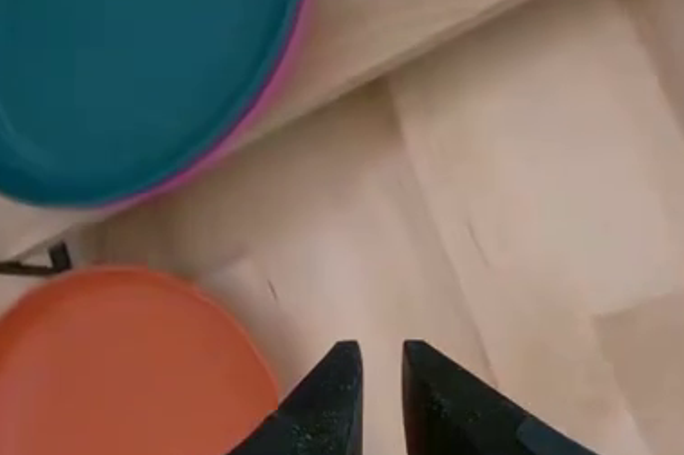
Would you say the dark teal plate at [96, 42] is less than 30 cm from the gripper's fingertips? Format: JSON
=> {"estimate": true}
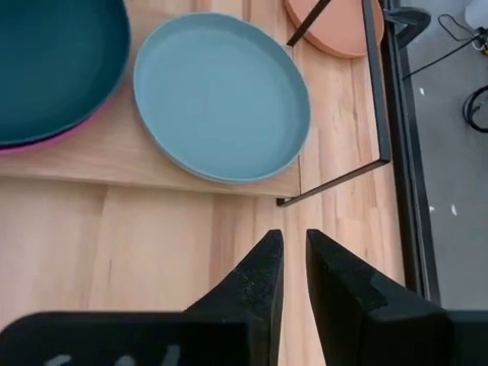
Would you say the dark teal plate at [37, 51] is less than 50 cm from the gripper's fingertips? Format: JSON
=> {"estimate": true}
